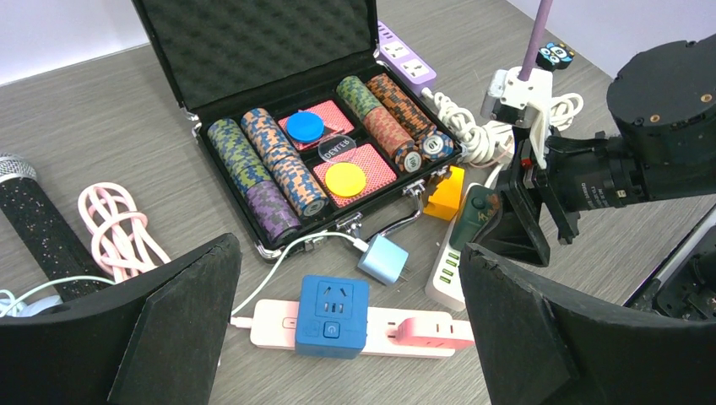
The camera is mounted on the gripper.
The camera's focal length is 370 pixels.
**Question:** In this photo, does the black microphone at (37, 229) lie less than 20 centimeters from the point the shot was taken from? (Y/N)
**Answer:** N

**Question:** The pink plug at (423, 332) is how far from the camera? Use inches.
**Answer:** approx. 12 inches

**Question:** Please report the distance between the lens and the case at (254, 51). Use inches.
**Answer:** approx. 18 inches

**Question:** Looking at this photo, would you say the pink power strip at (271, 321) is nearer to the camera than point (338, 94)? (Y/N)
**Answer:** Y

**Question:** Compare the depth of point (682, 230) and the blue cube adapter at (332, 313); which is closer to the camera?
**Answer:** the blue cube adapter at (332, 313)

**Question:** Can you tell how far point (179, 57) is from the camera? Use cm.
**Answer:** approx. 42 centimeters

